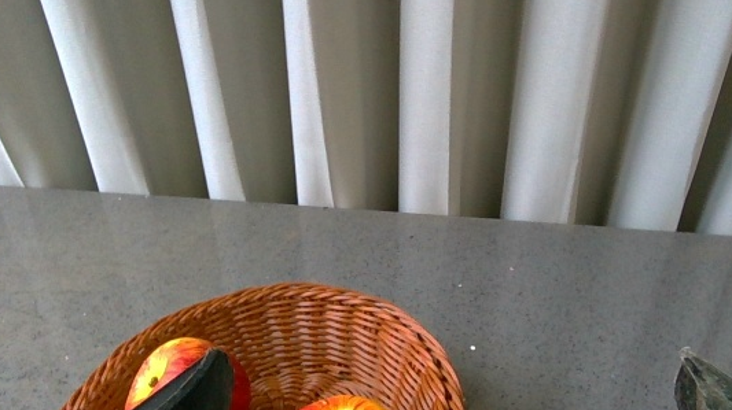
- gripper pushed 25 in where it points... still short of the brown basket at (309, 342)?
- no
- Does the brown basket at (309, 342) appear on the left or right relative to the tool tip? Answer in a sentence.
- To grasp the brown basket at (309, 342), the jaws have to slide left.
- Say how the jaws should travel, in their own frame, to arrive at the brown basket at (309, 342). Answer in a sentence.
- The fingertips will meet the brown basket at (309, 342) after a gripper-frame move of 3.1 in to the left, 8.2 in down and 10.3 in forward.
